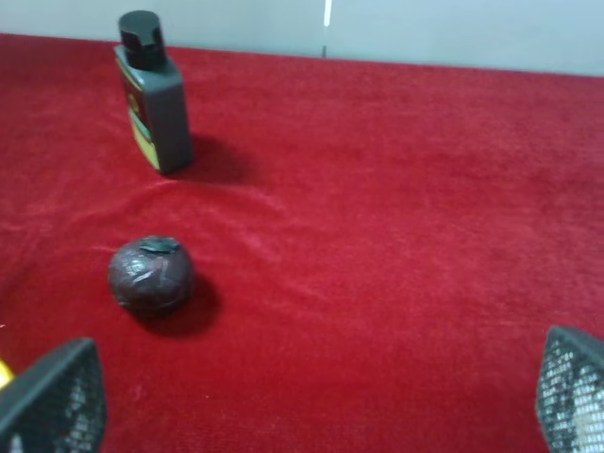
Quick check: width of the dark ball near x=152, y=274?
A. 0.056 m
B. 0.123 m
A
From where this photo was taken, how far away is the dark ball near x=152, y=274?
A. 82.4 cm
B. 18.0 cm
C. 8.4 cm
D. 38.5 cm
D
